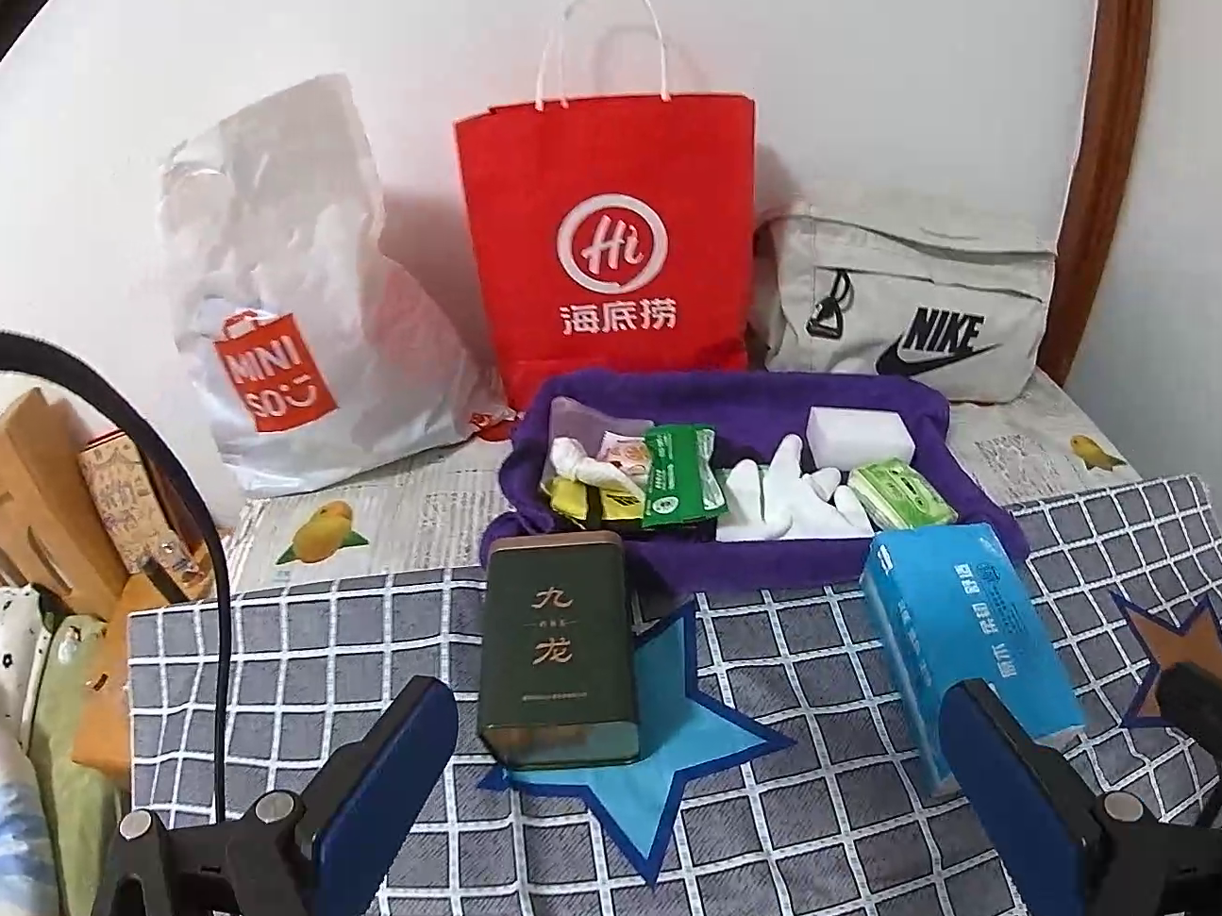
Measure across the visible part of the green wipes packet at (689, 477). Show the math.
True size: about 4.7 cm
Opposite edges: (648, 477), (715, 477)
Apparent size = 715 - 648 = 67 px
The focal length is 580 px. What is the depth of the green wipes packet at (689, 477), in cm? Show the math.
Depth = focal length * true size / apparent size = 580 * 4.7 / 67 = 40.7 cm
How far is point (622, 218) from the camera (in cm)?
40.1
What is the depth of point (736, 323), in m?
0.48
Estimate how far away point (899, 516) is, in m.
0.39
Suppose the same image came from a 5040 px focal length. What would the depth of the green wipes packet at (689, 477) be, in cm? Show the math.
Depth = focal length * true size / apparent size = 5040 * 4.7 / 67 = 353.6 cm
